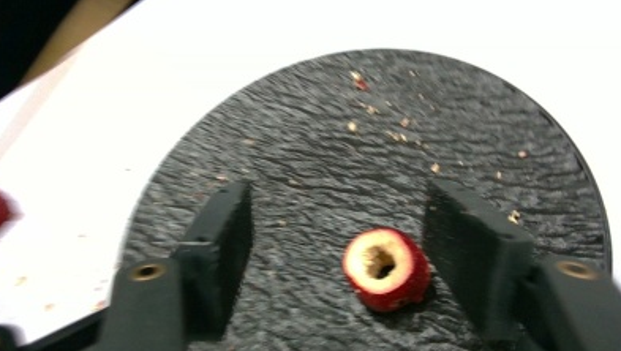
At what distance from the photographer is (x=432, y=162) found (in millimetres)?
161

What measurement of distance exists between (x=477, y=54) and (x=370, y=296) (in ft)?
0.545

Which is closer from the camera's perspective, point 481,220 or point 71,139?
point 481,220

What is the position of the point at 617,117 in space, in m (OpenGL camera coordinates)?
(0.143, 0.027, -0.159)

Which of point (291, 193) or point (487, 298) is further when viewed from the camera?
point (291, 193)

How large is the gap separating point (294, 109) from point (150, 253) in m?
0.111

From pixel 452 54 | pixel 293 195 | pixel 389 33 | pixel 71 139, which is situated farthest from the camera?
pixel 71 139

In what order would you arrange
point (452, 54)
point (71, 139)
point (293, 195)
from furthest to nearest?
point (71, 139) > point (452, 54) > point (293, 195)

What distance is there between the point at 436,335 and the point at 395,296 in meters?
0.020

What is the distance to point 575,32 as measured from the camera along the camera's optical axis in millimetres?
194

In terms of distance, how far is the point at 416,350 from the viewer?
11.8cm

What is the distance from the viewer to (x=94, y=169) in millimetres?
259

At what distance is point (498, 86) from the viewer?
162mm

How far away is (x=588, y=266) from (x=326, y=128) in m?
0.144

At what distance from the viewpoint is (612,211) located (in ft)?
0.454

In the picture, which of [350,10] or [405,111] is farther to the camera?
[350,10]

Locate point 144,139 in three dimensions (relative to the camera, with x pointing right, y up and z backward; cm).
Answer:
(-12.6, 2.7, -26.1)

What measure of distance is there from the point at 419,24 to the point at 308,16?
0.319 feet

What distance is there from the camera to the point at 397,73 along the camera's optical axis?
0.192 m

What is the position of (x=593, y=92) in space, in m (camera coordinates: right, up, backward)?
(0.141, 0.041, -0.170)

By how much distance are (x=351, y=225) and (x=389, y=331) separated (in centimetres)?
4.8

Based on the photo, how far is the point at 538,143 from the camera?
5.56 inches

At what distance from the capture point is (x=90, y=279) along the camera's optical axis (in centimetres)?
19.9
